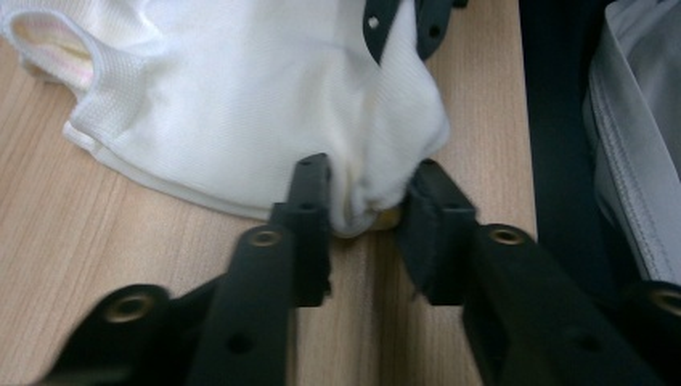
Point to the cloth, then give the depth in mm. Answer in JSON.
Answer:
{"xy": [240, 97], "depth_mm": 114}

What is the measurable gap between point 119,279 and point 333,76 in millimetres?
92

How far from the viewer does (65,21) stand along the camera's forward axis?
10.6 cm

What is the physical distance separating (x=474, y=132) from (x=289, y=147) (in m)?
0.063

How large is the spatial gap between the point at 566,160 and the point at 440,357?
0.372ft

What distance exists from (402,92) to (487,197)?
0.163ft

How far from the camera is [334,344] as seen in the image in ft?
0.324

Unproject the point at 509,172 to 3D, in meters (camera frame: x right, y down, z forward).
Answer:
(0.056, -0.007, 0.114)

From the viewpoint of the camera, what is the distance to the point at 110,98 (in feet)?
0.343

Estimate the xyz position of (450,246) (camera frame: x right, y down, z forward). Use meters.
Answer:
(0.023, 0.011, 0.072)

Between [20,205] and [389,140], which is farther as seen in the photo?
[20,205]

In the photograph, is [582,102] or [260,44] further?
[582,102]

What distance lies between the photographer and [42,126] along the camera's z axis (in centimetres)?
13.2

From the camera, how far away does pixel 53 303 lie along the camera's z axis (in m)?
0.108

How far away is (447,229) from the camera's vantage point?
7.1cm

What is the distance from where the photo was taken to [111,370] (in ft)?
0.151

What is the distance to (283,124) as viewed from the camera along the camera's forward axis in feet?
0.354

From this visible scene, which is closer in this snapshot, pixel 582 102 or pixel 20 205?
pixel 20 205
